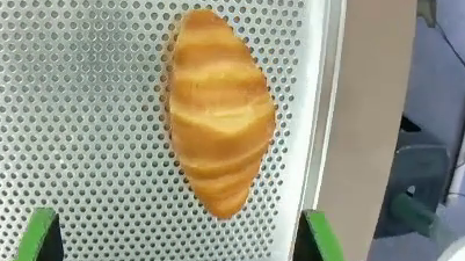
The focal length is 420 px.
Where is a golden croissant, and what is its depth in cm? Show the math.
Location: (220, 104)
Edge pixels: (169, 113), (274, 113)
Span in the image = 274 - 169 = 105 px
Actual span ≈ 6.5 cm
Depth = focal length · actual span / span in the image = 420 · 6.5 / 105 = 26.0 cm
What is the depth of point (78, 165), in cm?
28.9
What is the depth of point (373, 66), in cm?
31.4
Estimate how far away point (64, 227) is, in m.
0.299
